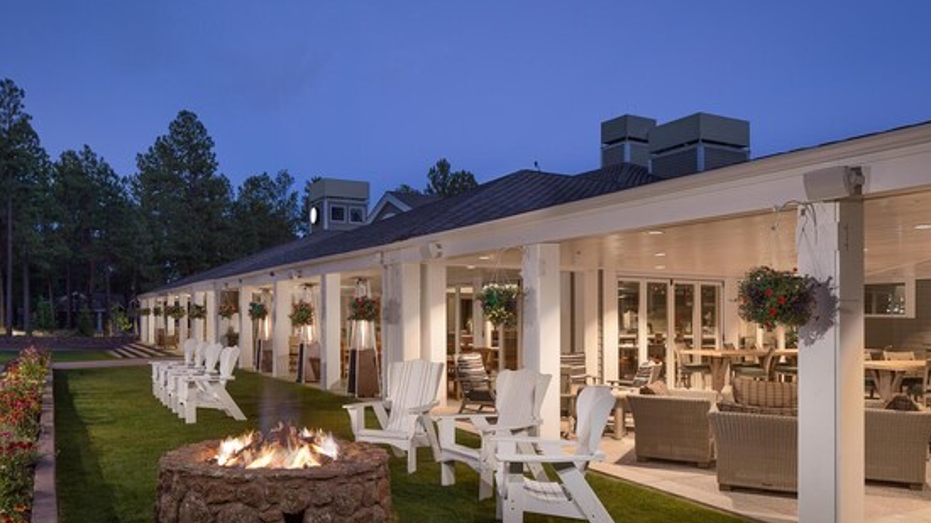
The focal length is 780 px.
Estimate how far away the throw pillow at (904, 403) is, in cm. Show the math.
Edge pixels: (883, 406), (921, 409)
Physical size ≈ 38.7 cm
Apparent size = √((921 - 883)² + (409 - 406)²) = 38 px
Distance = focal length × physical size / apparent size = 780 × 38.7 / 38 = 794.4 cm
